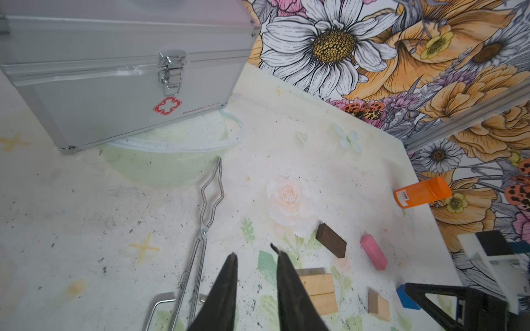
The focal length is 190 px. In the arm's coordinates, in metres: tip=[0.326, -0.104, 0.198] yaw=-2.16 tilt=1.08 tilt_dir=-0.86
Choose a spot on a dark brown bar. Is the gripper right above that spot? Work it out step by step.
Dark brown bar: pixel (326, 236)
Spot straight below the gripper: (191, 277)
Error right in the picture ~ 0.230 m
Error up in the picture ~ 0.060 m
Picture right, in the arm's axes = (cos(yaw), sin(yaw)) = (cos(-2.16), sin(-2.16)) = (-0.556, -0.831)
Picture up, in the arm's axes = (-sin(yaw), cos(yaw)) = (0.831, -0.556)
Move = error right * picture right + error up * picture up = 0.230 * (-0.556, -0.831) + 0.060 * (0.831, -0.556) = (-0.078, -0.224) m
New position = tip + move = (0.326, -0.104) + (-0.078, -0.224) = (0.248, -0.328) m
Length of the move = sqrt((-0.078)**2 + (-0.224)**2) = 0.237 m
Lined up (within 0.02 m)? 0.237 >= 0.02, so no
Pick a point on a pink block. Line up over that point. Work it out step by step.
Pink block: pixel (368, 244)
Spot straight below the gripper: (191, 277)
Error right in the picture ~ 0.345 m
Error up in the picture ~ 0.054 m
Picture right, in the arm's axes = (cos(yaw), sin(yaw)) = (cos(-2.16), sin(-2.16)) = (-0.556, -0.831)
Picture up, in the arm's axes = (-sin(yaw), cos(yaw)) = (0.831, -0.556)
Move = error right * picture right + error up * picture up = 0.345 * (-0.556, -0.831) + 0.054 * (0.831, -0.556) = (-0.147, -0.317) m
New position = tip + move = (0.326, -0.104) + (-0.147, -0.317) = (0.179, -0.421) m
Length of the move = sqrt((-0.147)**2 + (-0.317)**2) = 0.349 m
Lined up already (within 0.02 m)? 0.349 >= 0.02, so no
